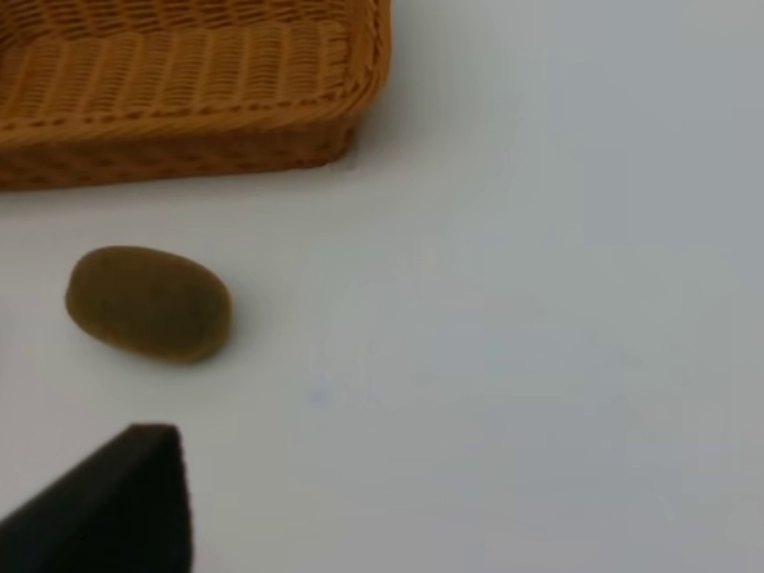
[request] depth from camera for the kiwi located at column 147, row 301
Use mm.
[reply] Close to 430 mm.
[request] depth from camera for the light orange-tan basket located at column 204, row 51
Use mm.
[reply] Close to 629 mm.
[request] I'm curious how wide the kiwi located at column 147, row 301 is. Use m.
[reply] Around 0.048 m, I'd say.
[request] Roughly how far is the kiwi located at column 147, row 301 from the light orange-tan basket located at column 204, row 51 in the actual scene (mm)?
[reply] Close to 253 mm.
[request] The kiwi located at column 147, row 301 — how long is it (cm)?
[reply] Around 7.5 cm long.
